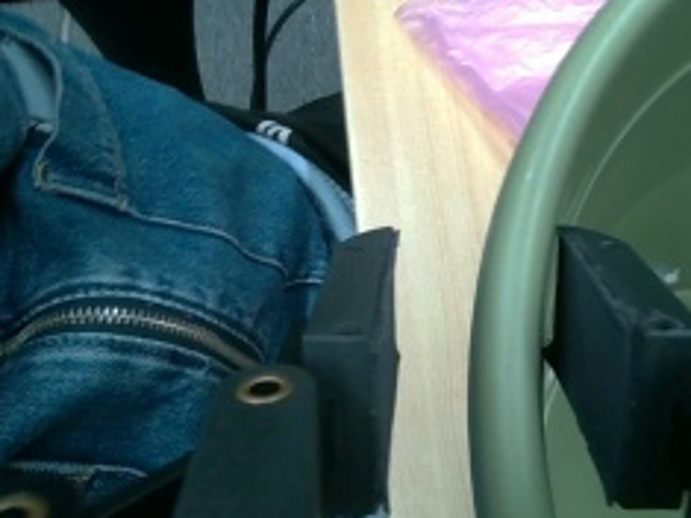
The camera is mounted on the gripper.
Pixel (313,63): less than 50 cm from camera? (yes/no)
No

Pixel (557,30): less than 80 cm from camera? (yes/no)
Yes

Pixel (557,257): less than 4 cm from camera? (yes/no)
No

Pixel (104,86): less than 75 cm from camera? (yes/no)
Yes

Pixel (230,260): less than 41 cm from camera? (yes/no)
Yes

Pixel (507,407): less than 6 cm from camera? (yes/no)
No

